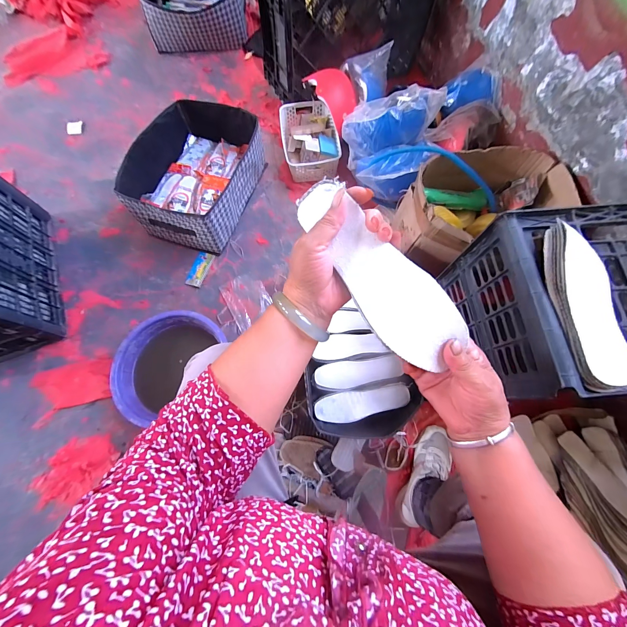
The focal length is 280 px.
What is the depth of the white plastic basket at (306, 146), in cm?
102.7
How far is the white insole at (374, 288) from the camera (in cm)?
27.3
